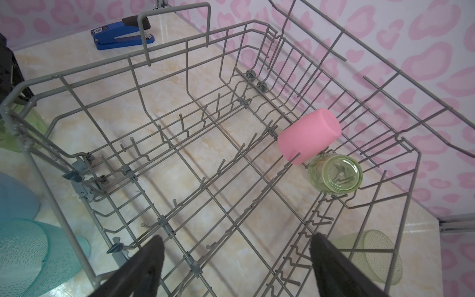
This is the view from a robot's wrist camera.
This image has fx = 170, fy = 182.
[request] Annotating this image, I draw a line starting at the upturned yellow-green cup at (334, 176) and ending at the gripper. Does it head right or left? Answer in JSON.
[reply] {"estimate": "left"}
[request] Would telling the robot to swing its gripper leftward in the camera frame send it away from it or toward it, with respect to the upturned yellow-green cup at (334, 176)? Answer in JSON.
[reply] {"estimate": "away from it"}
